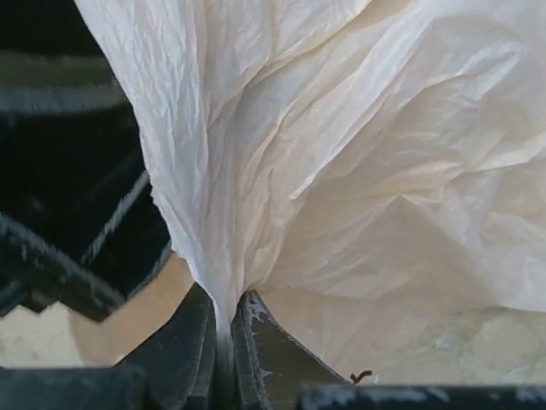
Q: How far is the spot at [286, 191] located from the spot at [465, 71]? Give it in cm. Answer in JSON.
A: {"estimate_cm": 7}
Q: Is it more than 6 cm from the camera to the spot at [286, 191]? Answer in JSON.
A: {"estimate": true}
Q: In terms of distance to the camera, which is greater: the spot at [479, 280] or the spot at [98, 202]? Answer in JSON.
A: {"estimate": "spot at [479, 280]"}
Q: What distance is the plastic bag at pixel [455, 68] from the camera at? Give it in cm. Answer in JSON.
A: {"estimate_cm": 17}
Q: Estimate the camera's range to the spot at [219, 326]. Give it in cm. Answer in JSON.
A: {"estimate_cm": 10}
